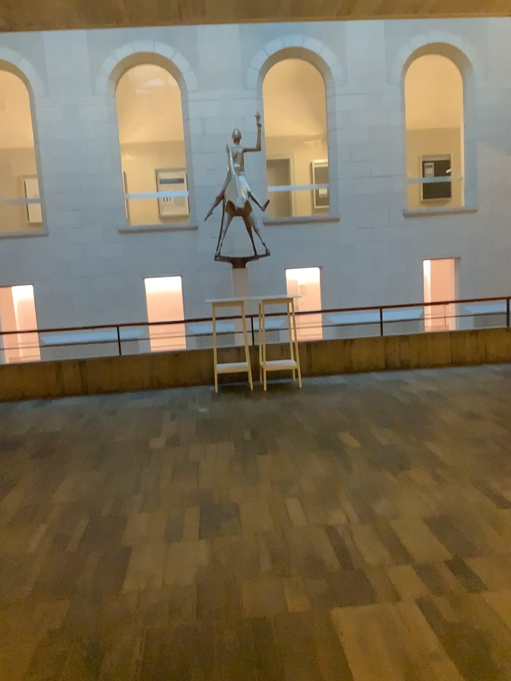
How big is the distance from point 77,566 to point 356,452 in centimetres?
236

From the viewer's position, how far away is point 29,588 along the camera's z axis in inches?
114

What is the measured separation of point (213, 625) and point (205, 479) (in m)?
1.75

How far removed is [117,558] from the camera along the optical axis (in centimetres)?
313

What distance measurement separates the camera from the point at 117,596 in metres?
2.76

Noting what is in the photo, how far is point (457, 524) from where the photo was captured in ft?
10.8

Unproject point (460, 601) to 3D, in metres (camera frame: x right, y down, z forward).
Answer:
(0.93, 1.22, 2.56)

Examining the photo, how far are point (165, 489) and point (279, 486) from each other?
2.71 ft

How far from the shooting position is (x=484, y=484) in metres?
3.82

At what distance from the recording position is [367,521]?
3.39m

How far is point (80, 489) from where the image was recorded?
416cm

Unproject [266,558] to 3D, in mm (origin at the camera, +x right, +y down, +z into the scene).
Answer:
(63, 1209, 3031)

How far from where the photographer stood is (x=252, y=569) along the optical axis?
293 centimetres

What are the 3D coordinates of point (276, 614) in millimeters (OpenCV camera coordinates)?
(101, 1267, 2545)

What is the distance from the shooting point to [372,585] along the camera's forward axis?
2.73 metres
